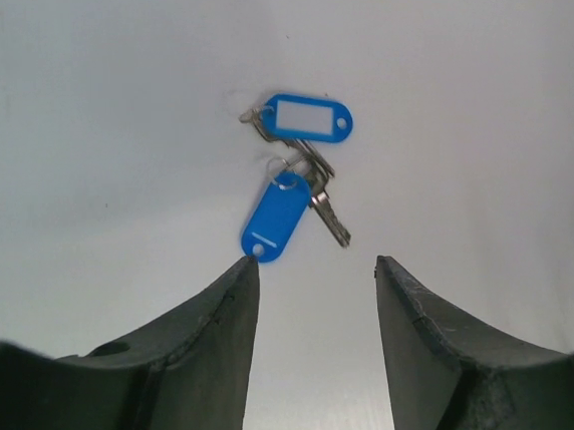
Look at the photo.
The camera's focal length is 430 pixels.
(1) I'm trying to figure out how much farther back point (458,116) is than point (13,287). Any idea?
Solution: 44 millimetres.
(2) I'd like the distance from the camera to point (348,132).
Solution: 230 millimetres.
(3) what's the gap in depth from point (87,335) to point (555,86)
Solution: 52 millimetres.
